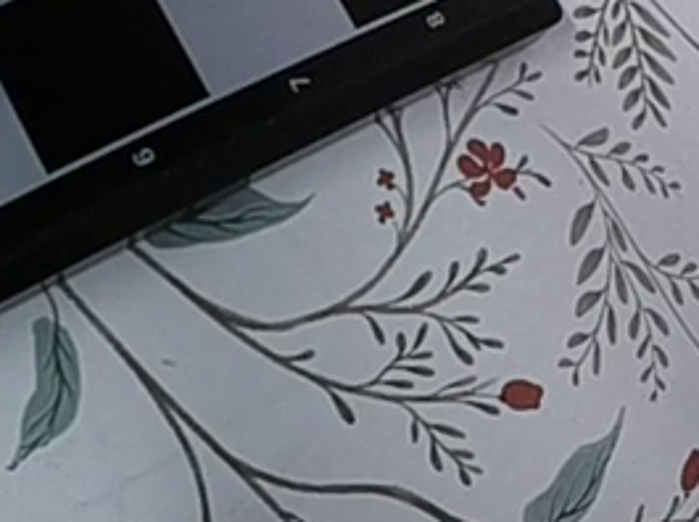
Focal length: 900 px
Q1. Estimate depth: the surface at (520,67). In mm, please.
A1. about 195 millimetres

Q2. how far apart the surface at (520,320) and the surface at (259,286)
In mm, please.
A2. about 56 millimetres

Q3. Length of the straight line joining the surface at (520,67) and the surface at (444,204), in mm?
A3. about 38 millimetres

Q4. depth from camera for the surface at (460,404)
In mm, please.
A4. about 179 millimetres

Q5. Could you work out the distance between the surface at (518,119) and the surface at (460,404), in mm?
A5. about 62 millimetres

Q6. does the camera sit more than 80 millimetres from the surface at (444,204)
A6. yes

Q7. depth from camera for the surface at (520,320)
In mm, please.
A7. about 186 millimetres

